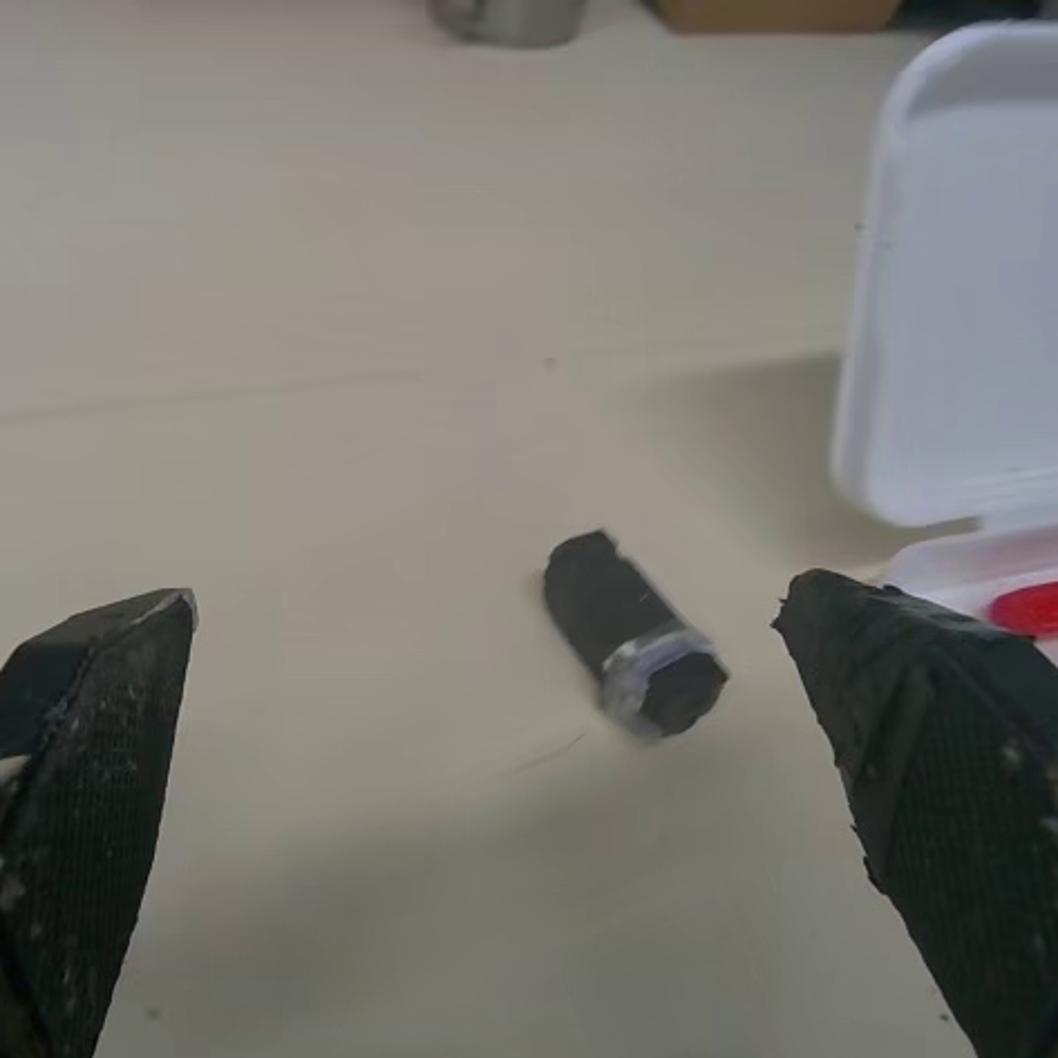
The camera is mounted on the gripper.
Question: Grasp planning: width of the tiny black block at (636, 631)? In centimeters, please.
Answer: 2.0 centimeters

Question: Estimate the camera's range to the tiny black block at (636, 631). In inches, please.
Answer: 6.4 inches

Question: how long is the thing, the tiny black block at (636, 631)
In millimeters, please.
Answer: 41 millimeters

